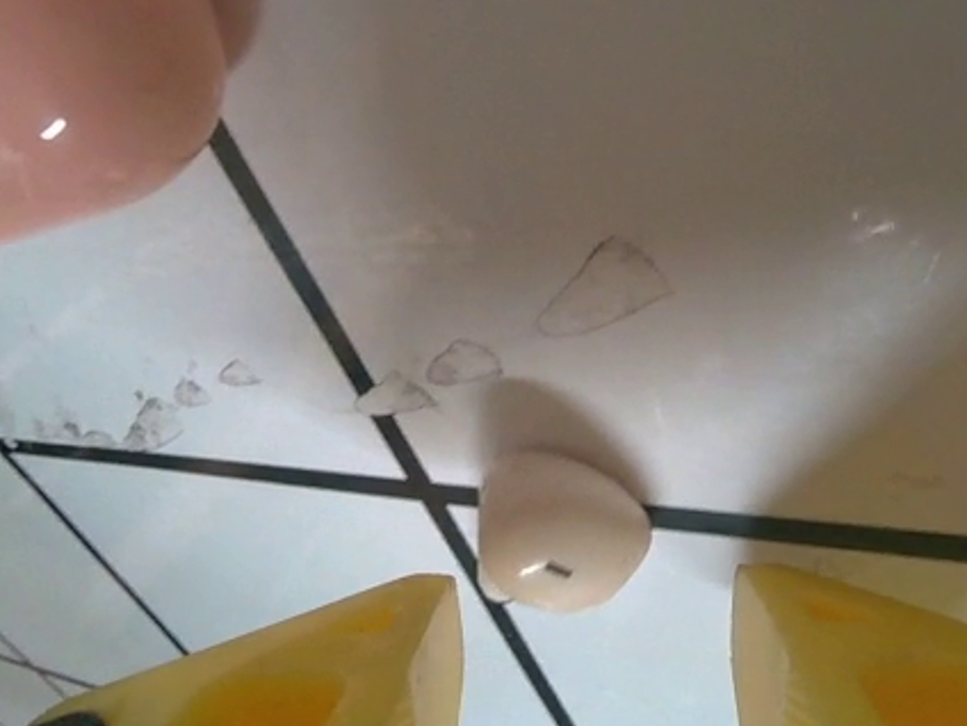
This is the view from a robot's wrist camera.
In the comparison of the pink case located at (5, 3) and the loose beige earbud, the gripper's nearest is the loose beige earbud.
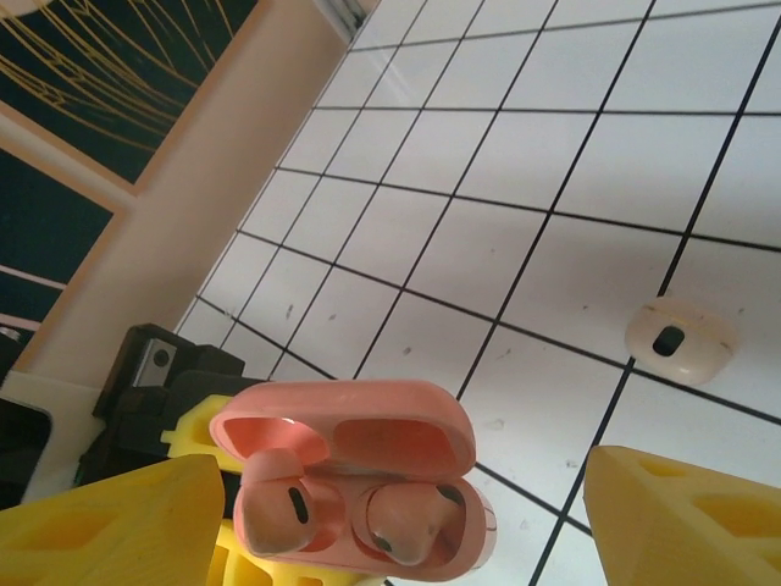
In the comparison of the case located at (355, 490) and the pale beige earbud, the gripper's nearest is the case.
